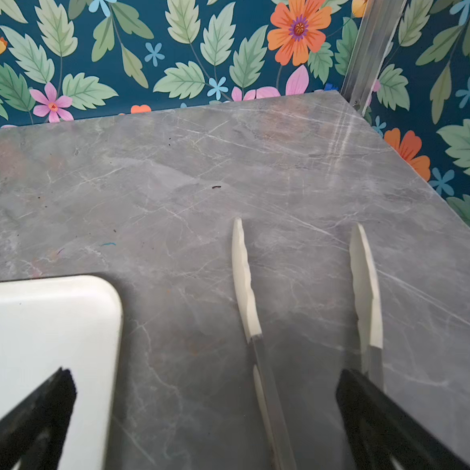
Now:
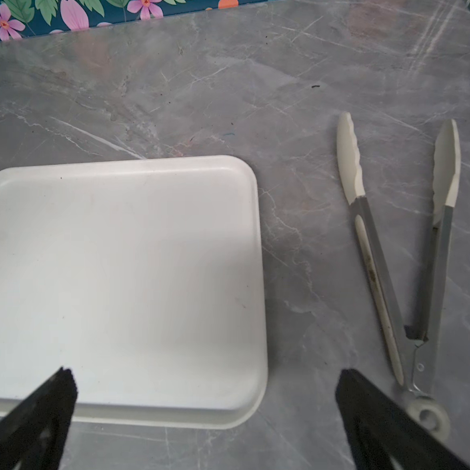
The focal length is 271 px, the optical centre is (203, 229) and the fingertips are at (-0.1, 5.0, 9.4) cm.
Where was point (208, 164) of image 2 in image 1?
[67, 288]
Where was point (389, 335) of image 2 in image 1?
out of view
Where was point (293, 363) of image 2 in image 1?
out of view
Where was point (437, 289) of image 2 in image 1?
out of view
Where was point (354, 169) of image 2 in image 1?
[245, 295]
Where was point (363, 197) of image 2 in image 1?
[258, 337]
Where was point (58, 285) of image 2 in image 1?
out of view
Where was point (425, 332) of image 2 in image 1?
out of view
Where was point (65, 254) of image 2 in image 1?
out of view
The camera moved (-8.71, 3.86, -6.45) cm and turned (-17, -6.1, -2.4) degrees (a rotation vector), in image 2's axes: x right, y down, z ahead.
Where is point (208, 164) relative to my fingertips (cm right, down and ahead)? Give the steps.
Match in image 1: (67, 288)
Lens distortion: small
Corrected for the turn = (67, 288) rotated by (17, 6.1, 2.4) degrees = (103, 201)
Parallax in x = 103 - 208 = -105 px
Pixels from centre = 103 - 203 = -100 px
Depth = (focal length * move right - pixels from centre * move ahead) / parallax = (271 * (-8.71) - (-100) * (-6.45)) / (-105) = (-2360.41 - 645) / (-105) = -3005.41 / (-105) = 28.6 cm
Right of the camera ~ 0.5 cm
Down from the camera ~ -6.5 cm
From the fingertips = (right, down, depth) - fingertips = (0.5, -6.5, 28.6) - (-0.1, 5.0, 9.4) = (0.6, -11.5, 19.2) cm
Between the fingers? no
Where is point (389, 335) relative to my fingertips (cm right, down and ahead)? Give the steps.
Match in image 1: out of view, so can't triangulate
Estimated depth ~ 19.9 cm
Right of the camera ~ 13.6 cm
Down from the camera ~ 7.3 cm
From the fingertips = (right, down, depth) - fingertips = (13.6, 7.3, 19.9) - (-0.1, 5.0, 9.4) = (13.7, 2.3, 10.5) cm
Between the fingers? no
